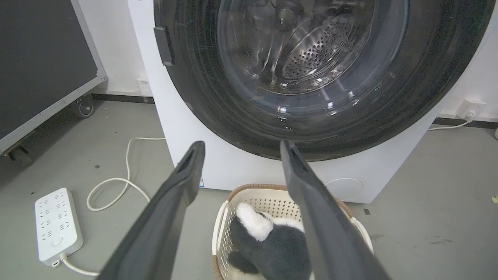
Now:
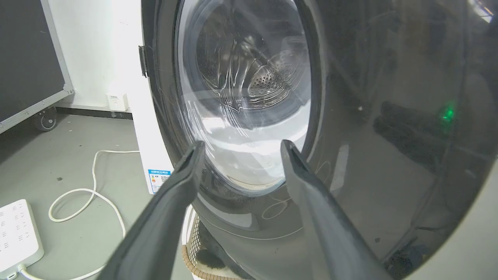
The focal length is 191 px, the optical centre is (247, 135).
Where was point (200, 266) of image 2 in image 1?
[233, 269]
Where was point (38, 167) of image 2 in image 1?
[78, 154]
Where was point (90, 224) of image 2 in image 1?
[125, 214]
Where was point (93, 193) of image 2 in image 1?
[127, 183]
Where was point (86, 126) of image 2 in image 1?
[120, 112]
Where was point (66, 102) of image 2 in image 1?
[101, 88]
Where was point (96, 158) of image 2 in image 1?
[129, 145]
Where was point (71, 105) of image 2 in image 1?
[106, 91]
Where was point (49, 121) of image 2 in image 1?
[87, 108]
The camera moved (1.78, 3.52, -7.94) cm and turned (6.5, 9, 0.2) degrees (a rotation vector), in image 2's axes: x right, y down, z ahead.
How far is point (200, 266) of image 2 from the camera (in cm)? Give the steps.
Match in image 1: (233, 269)
Lens distortion: small
Without the rotation = (233, 269) rotated by (-6.5, -9, -0.2) degrees = (200, 309)
Disparity in y = 309 - 266 = 43 px
Pixels from centre = 309 - 135 = 174 px
Depth = (focal length · move down - pixels from centre · move ahead) / disparity = (191 · 3.52 - 174 · (-7.94)) / 43 = (672.32 - (-1381.56)) / 43 = 2053.88 / 43 = 47.8 cm
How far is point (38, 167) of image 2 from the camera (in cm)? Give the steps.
Match in image 1: (78, 154)
Lens distortion: too large to triangulate
Depth by eye ≈ 72.8 cm
